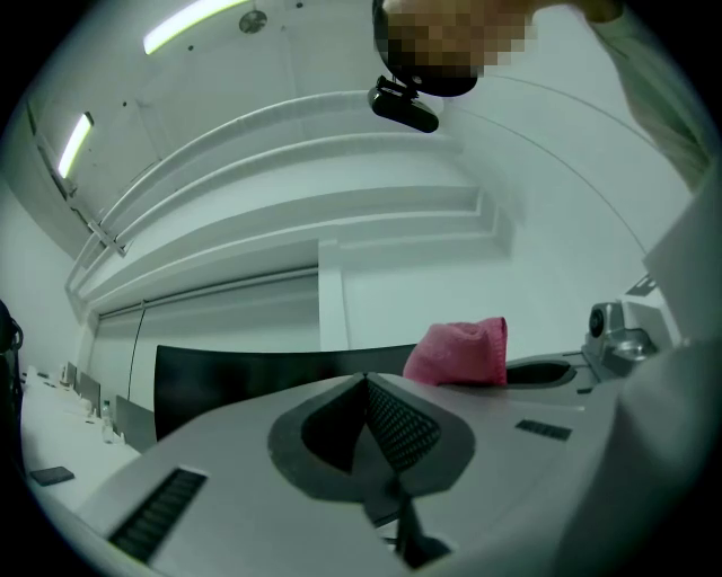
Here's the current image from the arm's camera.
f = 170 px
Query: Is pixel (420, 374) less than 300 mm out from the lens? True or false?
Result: True.
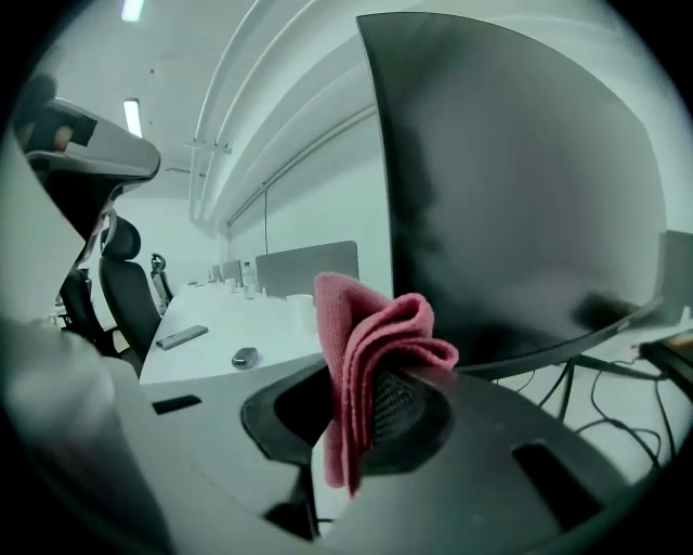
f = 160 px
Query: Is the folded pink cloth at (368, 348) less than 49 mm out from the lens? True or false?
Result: False.
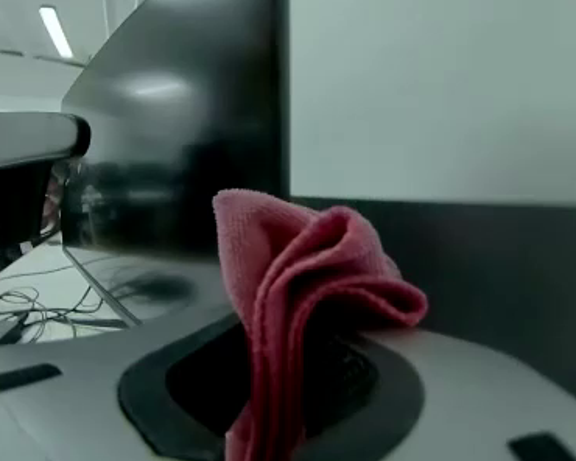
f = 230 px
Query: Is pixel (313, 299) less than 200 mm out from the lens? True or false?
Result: True.
